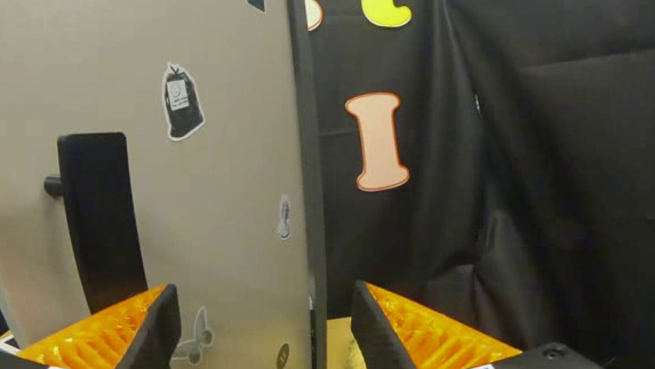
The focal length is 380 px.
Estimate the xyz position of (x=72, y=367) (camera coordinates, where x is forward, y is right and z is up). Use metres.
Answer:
(0.072, -0.067, -0.064)

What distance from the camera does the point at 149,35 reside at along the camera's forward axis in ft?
0.52

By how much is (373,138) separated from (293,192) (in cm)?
62.5

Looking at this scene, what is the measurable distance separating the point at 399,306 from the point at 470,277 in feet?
3.35

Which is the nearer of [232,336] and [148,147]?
[148,147]

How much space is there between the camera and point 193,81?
7.88 inches

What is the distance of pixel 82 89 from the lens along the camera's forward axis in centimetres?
12.2

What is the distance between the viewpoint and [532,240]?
85.2 centimetres

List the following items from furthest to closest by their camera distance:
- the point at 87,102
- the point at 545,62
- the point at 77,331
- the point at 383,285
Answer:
the point at 383,285 > the point at 545,62 > the point at 87,102 > the point at 77,331

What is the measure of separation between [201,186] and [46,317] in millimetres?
130

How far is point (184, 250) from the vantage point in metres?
0.19

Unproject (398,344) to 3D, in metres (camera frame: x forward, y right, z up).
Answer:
(0.103, 0.024, -0.057)

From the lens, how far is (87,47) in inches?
4.76

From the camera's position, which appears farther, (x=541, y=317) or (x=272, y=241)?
(x=541, y=317)

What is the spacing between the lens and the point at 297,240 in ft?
1.22

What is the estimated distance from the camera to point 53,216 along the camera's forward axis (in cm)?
11.0

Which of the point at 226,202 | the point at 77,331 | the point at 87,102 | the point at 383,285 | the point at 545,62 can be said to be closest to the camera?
the point at 77,331

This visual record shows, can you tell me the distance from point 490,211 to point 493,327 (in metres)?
0.38

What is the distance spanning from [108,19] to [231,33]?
0.402 ft

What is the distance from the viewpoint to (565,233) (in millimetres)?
731

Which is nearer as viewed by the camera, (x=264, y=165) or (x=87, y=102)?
(x=87, y=102)

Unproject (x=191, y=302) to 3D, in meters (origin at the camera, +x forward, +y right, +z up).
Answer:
(0.198, -0.078, -0.083)

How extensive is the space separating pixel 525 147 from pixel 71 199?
3.050 feet
